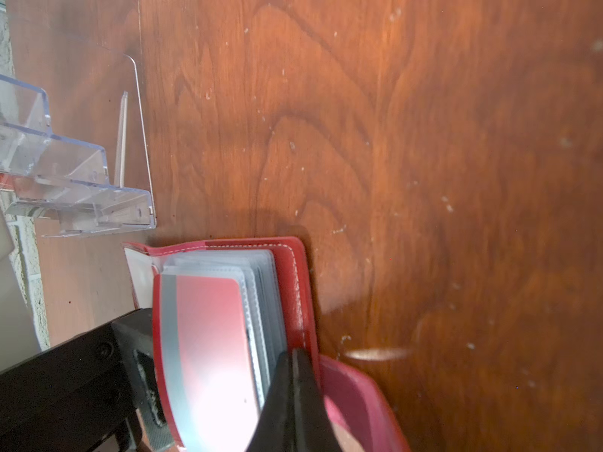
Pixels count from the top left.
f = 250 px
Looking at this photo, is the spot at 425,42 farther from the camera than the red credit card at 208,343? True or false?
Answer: False.
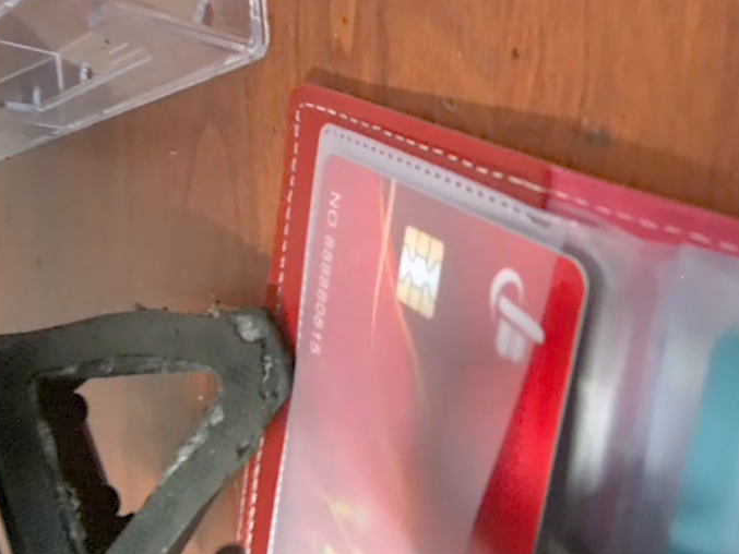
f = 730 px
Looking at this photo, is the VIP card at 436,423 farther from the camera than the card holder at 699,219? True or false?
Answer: True.
